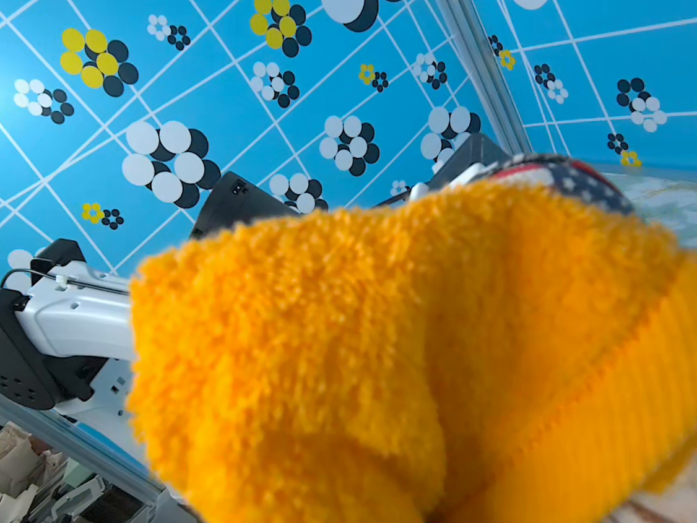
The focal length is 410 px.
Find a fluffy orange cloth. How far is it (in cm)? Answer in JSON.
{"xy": [442, 371], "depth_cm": 5.9}
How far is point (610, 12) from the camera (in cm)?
55.3
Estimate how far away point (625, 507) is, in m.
0.06
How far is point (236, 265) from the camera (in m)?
0.06
